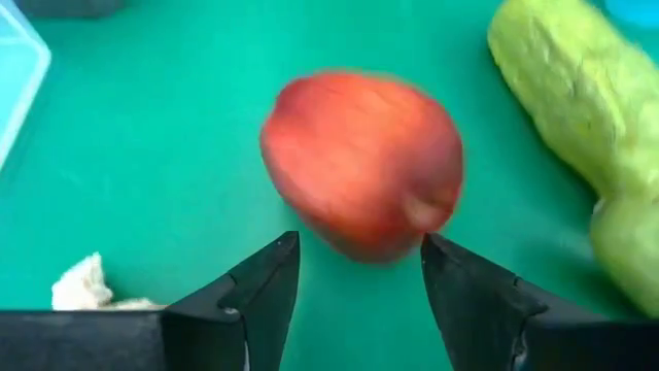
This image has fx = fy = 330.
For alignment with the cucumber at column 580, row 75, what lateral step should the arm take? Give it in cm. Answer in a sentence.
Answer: The lateral move that lines the hand up with the cucumber at column 580, row 75 is 9.6 cm to the right.
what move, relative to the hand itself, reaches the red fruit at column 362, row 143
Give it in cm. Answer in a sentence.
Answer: To bring the fingertips to the red fruit at column 362, row 143, the gripper must move 0.0 cm to the left, 3.2 cm up and 1.2 cm forward.
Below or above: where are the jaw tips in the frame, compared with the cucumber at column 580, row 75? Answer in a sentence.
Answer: The jaw tips appear below the cucumber at column 580, row 75 in the frame.
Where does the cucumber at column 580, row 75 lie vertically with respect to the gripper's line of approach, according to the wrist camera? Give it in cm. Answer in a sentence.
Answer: The vertical component of the cucumber at column 580, row 75's offset from the gripper axis, in the wrist image, is 5.3 cm up.
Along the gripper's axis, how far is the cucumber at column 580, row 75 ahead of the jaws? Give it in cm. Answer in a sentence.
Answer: The axial distance from the jaws to the cucumber at column 580, row 75 is 5.3 cm.
